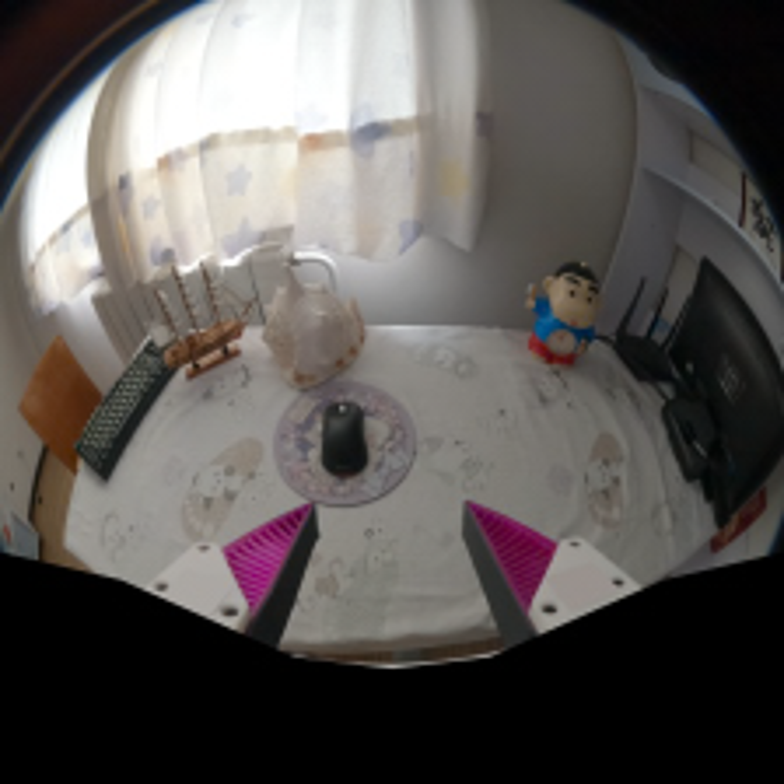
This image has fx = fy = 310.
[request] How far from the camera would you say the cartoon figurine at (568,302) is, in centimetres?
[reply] 48.2 cm
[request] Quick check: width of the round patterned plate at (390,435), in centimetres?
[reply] 21.4 cm
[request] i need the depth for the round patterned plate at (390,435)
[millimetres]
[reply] 477 mm
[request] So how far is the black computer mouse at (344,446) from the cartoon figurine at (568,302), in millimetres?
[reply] 465 mm
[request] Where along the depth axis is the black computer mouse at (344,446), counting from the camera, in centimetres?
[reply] 42.9 cm
